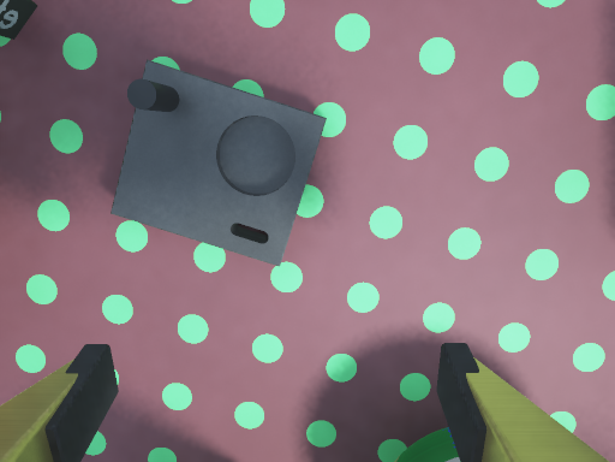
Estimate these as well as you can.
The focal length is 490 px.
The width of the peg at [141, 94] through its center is 1.0 centimetres.
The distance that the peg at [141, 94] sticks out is 2.6 centimetres.
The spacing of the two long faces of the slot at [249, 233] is 0.5 centimetres.
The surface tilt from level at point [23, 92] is 0°.
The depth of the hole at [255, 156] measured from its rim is 0.6 centimetres.
